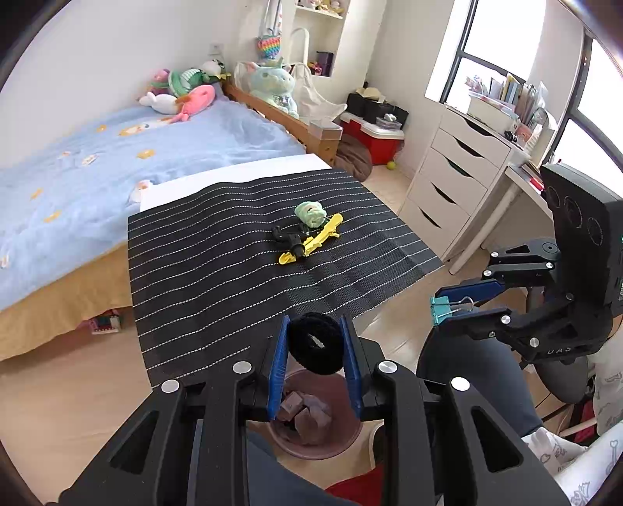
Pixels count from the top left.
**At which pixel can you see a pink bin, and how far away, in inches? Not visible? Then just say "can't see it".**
column 311, row 447, 18 inches

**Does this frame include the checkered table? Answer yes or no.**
no

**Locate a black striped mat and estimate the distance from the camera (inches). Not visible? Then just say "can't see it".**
column 218, row 280, 10 inches

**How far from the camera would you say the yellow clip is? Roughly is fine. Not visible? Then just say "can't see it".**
Looks like 12 inches.

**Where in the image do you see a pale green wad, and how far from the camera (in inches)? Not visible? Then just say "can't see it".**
column 309, row 213, 13 inches

